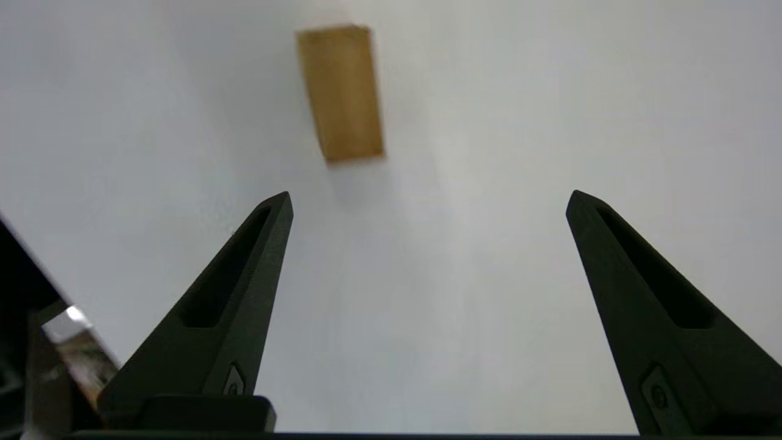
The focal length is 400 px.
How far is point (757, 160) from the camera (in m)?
0.304
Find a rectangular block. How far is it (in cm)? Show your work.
Location: (341, 91)
Endpoints: (332, 26), (348, 160)
Size in the image = sqrt((348 - 332)^2 + (160 - 26)^2) = 135 px
Real size ≈ 6.3 cm
Depth = focal length * real size / size in the image = 400 * 6.3 / 135 = 18.7 cm
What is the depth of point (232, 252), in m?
0.097
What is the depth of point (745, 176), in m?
0.307
